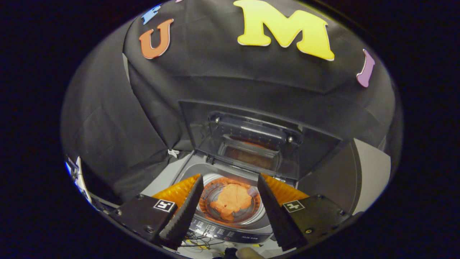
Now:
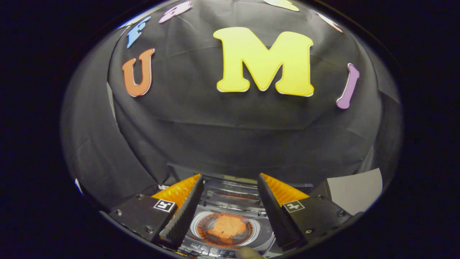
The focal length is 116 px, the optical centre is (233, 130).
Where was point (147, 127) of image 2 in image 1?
[162, 85]
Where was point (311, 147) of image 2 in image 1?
[329, 116]
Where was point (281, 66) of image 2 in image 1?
[300, 31]
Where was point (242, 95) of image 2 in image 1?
[263, 50]
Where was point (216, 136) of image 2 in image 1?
[234, 90]
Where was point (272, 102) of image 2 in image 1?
[294, 60]
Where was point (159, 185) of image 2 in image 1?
[169, 150]
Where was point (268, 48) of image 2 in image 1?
[287, 17]
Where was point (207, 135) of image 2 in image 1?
[225, 89]
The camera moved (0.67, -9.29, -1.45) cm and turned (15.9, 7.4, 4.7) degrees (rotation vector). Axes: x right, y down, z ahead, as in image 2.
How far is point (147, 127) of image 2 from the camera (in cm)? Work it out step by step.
Same point in image 1: (162, 85)
Lens distortion: too large to triangulate
Estimated depth ≈ 57.4 cm
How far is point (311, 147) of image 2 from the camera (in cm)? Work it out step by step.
Same point in image 1: (329, 116)
Lens distortion: too large to triangulate
Estimated depth ≈ 50.5 cm
